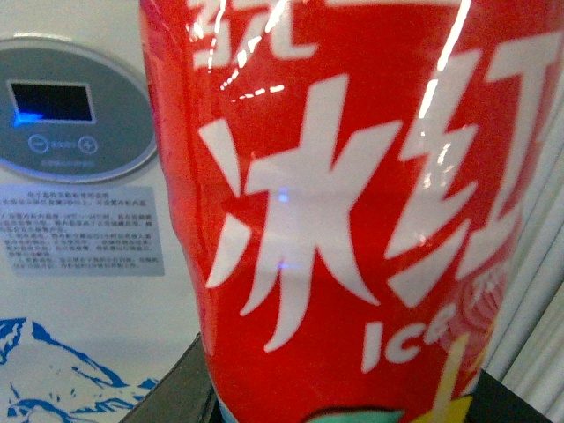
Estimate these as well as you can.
Depth estimate for point [122, 149], please.
182 millimetres

How much distance separates the camera from point [72, 14]?
150 millimetres

How far is point [114, 97] from me, looking through this camera?
168 millimetres

Depth reading at point [85, 384]?
280 millimetres

Where along the depth axis is point [71, 405], counting from the camera?
292 millimetres

